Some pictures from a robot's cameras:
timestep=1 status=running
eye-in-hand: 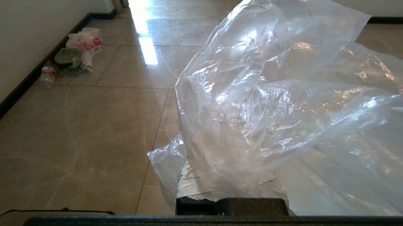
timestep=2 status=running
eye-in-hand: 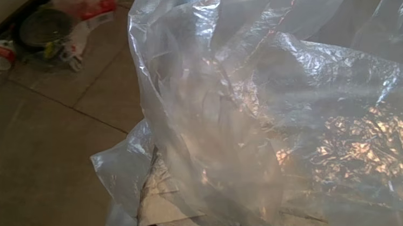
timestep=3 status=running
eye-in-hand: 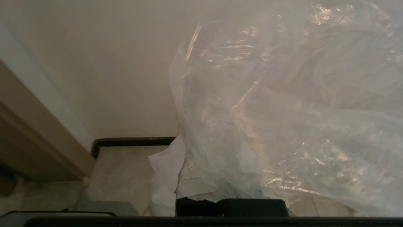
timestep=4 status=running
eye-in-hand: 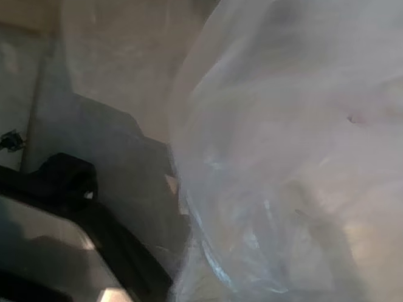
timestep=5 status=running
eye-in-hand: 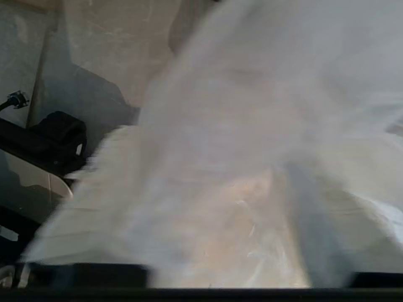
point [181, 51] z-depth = 54 centimeters
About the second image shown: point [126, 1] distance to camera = 113 centimeters
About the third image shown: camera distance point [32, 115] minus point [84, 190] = -20 centimeters
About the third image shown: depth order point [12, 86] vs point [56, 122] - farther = point [56, 122]
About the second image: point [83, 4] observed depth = 104 centimeters
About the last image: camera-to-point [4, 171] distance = 38 centimeters
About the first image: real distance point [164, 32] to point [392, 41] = 148 centimeters
